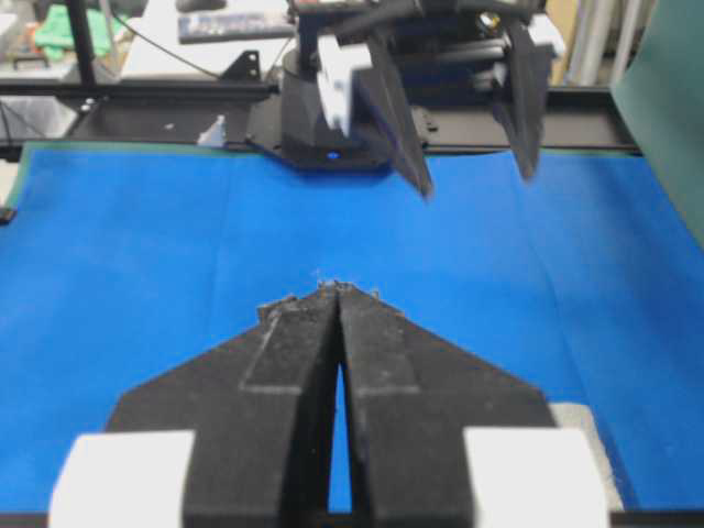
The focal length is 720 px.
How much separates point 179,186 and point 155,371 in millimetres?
269

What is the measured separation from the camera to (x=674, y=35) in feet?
2.478

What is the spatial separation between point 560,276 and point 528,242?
0.182ft

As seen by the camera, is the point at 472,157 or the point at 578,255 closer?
the point at 578,255

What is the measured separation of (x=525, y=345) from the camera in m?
0.563

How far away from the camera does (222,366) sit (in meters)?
0.093

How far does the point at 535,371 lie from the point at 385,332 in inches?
17.94

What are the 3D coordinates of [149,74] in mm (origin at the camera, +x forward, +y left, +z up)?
(1007, 280, 282)

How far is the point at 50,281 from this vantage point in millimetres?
609

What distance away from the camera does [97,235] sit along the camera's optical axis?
665 millimetres

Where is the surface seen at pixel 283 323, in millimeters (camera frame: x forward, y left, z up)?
(118, 11, -8)

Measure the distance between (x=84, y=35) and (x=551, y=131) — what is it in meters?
0.596

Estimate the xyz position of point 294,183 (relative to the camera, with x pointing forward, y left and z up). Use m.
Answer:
(0.751, 0.056, 0.096)

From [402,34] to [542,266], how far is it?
0.326 m

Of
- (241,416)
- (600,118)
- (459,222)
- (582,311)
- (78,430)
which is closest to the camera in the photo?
(241,416)

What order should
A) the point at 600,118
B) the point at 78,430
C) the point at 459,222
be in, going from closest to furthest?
1. the point at 78,430
2. the point at 459,222
3. the point at 600,118

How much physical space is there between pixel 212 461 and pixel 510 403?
3.3cm

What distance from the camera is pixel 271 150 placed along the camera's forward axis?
0.771 m

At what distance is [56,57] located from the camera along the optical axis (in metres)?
3.030

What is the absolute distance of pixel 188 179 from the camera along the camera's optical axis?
751 mm

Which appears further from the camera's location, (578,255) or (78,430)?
(578,255)

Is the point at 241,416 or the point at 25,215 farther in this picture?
the point at 25,215

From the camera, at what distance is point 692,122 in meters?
0.726
